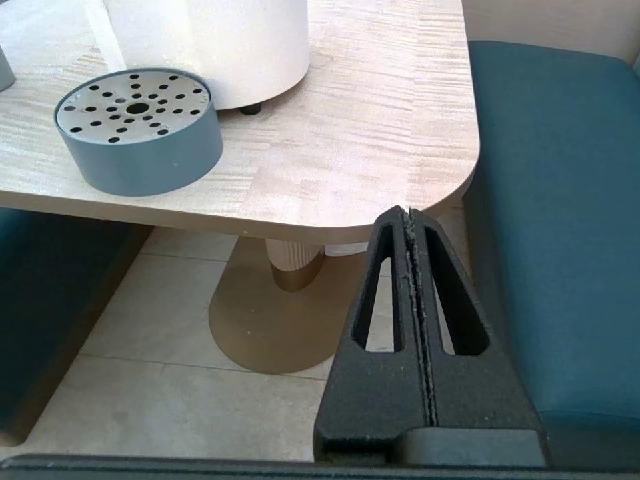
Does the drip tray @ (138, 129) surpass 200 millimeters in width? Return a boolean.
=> False
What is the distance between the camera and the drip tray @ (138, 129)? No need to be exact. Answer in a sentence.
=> The distance between the lens and the drip tray @ (138, 129) is 315 millimeters.
